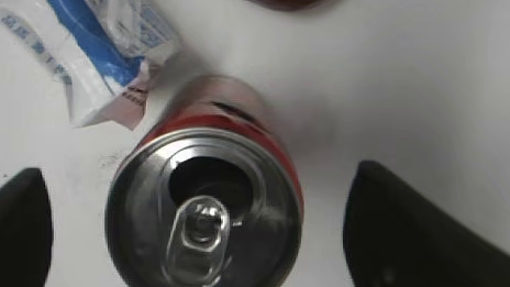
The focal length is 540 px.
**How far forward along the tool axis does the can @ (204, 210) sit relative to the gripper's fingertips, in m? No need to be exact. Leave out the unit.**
0.02

